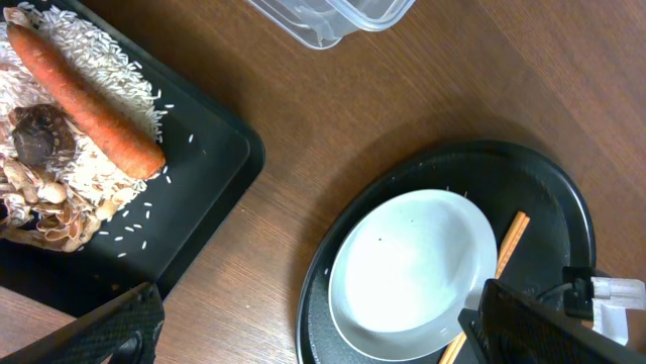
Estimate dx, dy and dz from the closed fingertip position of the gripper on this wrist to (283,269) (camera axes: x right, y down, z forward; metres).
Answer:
(-0.038, 0.049, 0.219)

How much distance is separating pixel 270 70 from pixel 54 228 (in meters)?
0.206

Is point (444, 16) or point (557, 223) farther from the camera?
point (557, 223)

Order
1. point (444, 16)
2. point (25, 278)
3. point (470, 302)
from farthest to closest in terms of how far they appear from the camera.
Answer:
1. point (470, 302)
2. point (444, 16)
3. point (25, 278)

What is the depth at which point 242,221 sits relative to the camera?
294 mm

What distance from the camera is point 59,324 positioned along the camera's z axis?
274mm

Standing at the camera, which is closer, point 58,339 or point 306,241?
point 58,339

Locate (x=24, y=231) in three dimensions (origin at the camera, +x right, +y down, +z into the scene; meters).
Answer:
(-0.227, 0.036, 0.246)

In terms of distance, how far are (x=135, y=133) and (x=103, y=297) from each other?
14.1cm

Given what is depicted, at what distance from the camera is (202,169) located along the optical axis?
0.274 meters

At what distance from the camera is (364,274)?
33.2 cm

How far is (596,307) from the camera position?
0.251 m

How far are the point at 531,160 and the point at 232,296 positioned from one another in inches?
13.14

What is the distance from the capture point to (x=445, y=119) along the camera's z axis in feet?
1.061

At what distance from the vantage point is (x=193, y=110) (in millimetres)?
262

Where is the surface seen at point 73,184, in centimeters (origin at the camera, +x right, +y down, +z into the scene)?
(-18.5, 0.1, 23.9)

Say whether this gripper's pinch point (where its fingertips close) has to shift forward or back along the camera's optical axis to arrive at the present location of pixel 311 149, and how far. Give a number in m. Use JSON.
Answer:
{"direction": "forward", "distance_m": 0.201}

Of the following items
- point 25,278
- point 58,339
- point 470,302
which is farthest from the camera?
point 470,302

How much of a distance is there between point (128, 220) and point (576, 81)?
0.466m

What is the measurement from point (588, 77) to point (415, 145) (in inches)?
8.63

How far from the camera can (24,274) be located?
0.238 m

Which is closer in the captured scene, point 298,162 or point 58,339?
point 58,339

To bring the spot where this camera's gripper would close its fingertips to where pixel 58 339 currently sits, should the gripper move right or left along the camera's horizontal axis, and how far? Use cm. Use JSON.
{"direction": "left", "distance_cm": 5.0}

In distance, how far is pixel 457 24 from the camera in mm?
306

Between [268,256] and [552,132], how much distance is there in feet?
1.093

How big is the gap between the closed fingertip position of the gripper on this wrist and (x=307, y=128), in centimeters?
21.2

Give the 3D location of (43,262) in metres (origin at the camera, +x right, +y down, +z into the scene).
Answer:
(-0.219, 0.062, 0.254)
